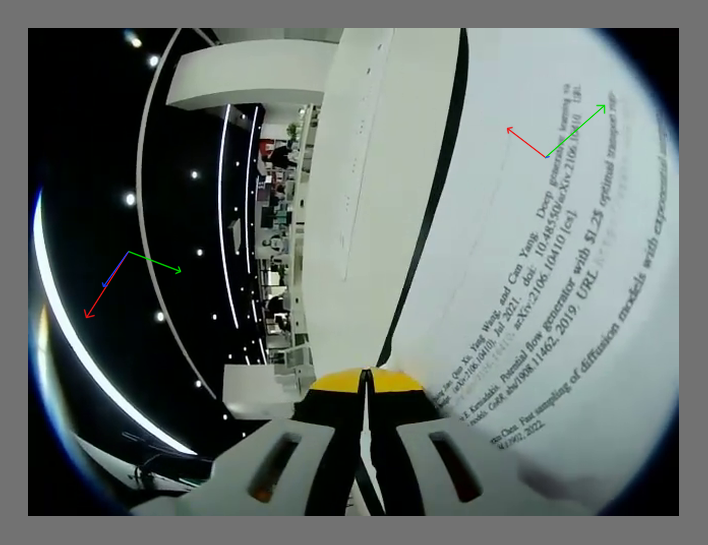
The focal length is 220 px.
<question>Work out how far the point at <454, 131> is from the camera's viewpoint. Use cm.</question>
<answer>7.1 cm</answer>
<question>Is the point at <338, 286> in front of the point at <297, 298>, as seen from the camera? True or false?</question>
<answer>True</answer>
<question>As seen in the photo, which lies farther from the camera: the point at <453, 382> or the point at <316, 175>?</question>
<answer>The point at <316, 175></answer>
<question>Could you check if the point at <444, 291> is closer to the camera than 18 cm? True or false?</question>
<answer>True</answer>
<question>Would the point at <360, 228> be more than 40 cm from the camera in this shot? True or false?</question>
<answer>False</answer>
